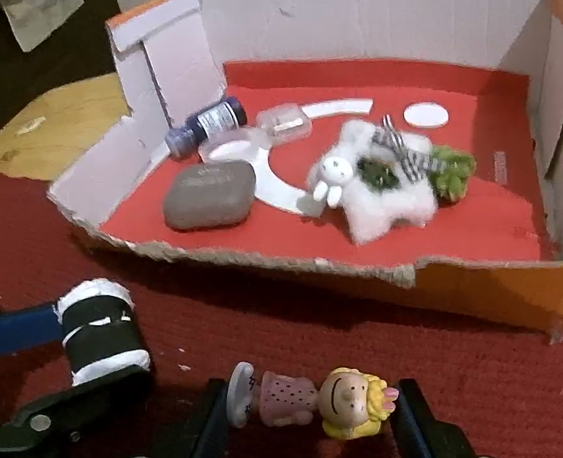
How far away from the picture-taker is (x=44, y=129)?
17.70 inches

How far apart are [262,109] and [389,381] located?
239mm

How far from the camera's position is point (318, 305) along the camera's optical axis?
0.175 metres

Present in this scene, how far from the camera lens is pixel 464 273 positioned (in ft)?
0.370

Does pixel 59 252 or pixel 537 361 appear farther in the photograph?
pixel 59 252

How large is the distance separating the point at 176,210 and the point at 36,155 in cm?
30.3

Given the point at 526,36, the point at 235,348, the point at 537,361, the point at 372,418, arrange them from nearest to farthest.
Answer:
the point at 372,418 → the point at 537,361 → the point at 235,348 → the point at 526,36

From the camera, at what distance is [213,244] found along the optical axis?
0.206m

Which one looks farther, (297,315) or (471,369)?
(297,315)

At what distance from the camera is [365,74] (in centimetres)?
29.9

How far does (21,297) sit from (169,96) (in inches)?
7.13

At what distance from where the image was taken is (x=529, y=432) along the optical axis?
0.373 ft

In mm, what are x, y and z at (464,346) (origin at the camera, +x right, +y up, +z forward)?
(75, -46, 146)

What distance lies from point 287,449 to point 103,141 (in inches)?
8.37

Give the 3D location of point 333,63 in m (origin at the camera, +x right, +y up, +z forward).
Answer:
(0.040, 0.135, 0.302)

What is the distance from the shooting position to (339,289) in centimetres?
16.9

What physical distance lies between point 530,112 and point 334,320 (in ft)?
0.732

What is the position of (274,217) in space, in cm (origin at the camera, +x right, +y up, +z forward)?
(-0.4, 0.6, 21.5)

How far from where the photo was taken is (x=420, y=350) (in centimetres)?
14.9

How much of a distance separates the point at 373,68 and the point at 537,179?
6.07 inches

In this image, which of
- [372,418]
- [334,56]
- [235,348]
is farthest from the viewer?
[334,56]

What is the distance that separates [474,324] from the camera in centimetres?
15.1
